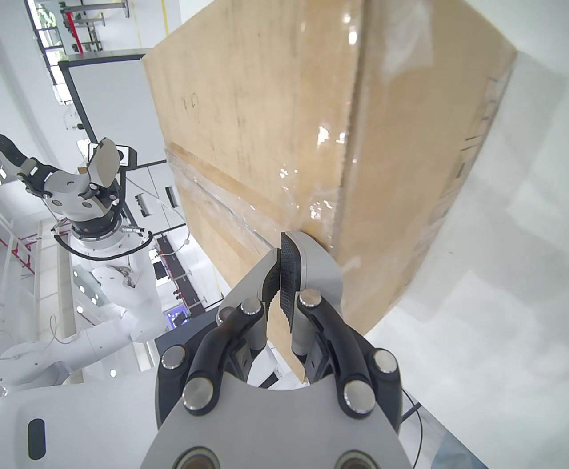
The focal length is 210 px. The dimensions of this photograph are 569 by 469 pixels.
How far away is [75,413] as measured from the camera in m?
0.338

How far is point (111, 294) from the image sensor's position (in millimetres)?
424

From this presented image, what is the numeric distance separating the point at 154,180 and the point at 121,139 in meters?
0.191

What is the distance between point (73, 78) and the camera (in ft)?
1.829

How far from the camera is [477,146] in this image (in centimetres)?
15.1

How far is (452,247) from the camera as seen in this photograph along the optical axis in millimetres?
194

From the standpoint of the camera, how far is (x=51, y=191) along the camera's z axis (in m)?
0.261

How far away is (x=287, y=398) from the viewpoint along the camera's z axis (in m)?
0.070

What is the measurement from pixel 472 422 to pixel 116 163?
0.548m

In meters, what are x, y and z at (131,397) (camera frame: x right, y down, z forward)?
(-0.296, 0.310, 0.397)

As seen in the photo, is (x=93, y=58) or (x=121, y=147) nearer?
(x=121, y=147)

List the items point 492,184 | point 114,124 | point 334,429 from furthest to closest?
1. point 114,124
2. point 492,184
3. point 334,429

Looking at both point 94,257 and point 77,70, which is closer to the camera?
point 94,257

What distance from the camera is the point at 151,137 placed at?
782 mm

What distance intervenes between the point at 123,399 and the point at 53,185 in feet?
1.304

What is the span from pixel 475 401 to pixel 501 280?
0.163 m

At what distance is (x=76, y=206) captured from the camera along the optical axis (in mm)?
281

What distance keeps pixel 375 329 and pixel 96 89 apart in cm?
96.6

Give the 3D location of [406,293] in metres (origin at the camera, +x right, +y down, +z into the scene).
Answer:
(0.141, 0.069, 0.253)

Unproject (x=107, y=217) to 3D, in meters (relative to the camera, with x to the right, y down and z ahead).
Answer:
(-0.277, -0.026, 0.325)

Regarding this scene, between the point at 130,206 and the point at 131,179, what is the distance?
11.6cm

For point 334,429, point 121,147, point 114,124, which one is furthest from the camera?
point 114,124

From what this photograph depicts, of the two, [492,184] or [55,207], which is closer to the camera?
[492,184]
